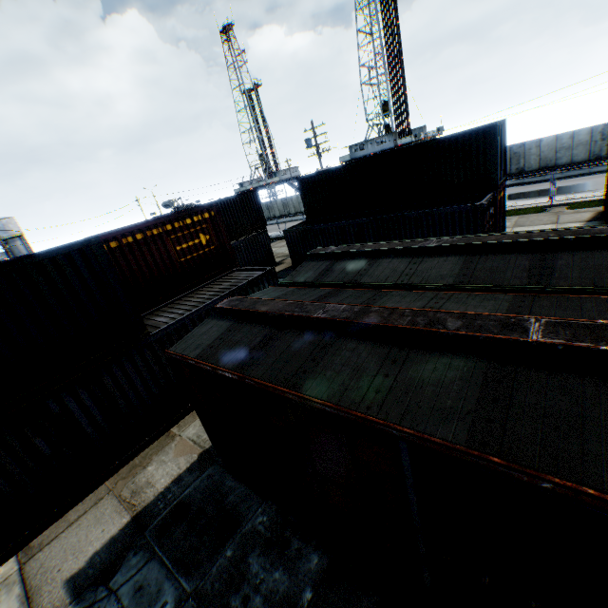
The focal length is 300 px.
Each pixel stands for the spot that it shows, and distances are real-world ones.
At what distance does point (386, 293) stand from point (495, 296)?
1861mm

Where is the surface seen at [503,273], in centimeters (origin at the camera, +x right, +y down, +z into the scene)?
(358, -55, 546)

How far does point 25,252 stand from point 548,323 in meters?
75.2

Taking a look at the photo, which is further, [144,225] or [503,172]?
[503,172]

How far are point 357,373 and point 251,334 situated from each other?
2.45 metres

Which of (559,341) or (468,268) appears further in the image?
(468,268)

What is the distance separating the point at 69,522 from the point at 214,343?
6.19 meters

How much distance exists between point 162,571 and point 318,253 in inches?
316

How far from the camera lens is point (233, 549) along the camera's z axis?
5.84m

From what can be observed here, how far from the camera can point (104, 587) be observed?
5.82 metres

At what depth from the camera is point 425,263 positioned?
22.0 feet

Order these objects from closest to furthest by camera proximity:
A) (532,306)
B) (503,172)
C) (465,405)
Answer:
(465,405)
(532,306)
(503,172)

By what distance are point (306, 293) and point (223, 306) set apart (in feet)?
6.27

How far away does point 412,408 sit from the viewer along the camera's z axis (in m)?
3.23

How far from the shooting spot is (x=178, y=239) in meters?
12.0

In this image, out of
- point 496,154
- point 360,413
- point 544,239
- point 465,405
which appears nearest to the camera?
point 465,405

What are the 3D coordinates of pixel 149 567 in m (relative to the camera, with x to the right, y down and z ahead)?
(-3.02, 5.15, 5.94)

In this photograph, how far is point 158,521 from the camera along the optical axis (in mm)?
6797

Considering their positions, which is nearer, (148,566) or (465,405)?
(465,405)

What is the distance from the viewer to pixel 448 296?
17.1 feet

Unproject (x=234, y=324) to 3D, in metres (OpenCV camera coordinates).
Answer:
(-1.44, 0.42, 6.27)

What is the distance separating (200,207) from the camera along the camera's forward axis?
12.7 metres

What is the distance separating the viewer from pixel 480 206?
13227mm
